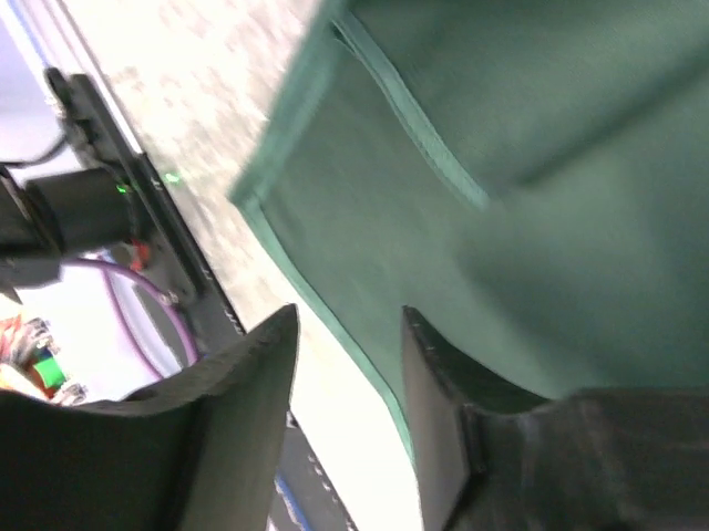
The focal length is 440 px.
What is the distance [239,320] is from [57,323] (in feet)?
1.618

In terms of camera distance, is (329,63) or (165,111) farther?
(165,111)

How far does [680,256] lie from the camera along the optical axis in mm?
140

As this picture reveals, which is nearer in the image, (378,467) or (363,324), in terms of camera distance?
(363,324)

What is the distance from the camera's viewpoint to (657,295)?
0.484 feet

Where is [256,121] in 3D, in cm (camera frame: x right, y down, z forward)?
(-5.9, -7.9, 24.0)

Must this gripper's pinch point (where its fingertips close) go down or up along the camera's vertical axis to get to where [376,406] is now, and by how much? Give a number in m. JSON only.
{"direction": "down", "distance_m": 0.068}

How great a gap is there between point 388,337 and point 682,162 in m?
0.152

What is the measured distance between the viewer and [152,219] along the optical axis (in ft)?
1.088

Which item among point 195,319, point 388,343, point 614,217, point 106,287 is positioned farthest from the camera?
point 106,287

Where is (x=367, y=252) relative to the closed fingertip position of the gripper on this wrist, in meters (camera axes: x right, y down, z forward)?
(0.007, -0.024, 0.074)

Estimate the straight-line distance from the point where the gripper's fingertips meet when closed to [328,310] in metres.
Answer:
0.110

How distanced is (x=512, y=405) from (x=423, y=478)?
2.6 centimetres

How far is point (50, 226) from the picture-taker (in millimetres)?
295

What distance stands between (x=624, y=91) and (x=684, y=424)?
0.135 meters

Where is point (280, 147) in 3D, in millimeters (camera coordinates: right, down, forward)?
(-44, -62, 235)

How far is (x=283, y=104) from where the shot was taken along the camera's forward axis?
0.224 meters

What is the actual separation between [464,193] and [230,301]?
0.208 meters

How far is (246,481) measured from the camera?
0.082 metres

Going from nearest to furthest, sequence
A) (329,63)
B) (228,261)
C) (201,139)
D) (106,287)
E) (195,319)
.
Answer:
(329,63) < (201,139) < (228,261) < (195,319) < (106,287)

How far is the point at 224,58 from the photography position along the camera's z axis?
9.38 inches

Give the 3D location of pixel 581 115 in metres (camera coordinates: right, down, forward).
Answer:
(0.073, -0.049, 0.144)

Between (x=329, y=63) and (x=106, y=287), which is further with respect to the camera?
(x=106, y=287)

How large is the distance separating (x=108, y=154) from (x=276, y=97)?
0.190 m

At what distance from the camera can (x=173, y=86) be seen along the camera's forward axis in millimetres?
275

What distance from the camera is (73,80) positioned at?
333mm

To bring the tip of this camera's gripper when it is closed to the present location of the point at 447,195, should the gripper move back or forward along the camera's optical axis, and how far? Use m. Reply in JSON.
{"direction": "forward", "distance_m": 0.036}
